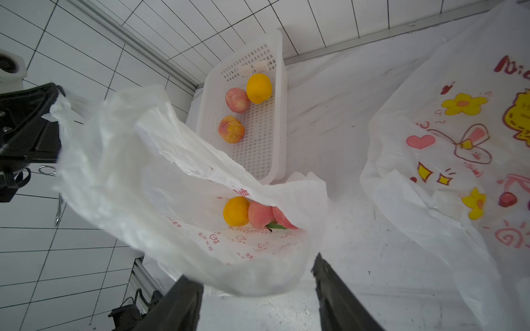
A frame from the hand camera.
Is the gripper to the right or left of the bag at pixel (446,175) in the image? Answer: left
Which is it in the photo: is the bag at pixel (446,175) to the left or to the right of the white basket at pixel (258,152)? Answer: right
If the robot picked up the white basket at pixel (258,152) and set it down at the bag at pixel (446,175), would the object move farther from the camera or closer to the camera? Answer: closer
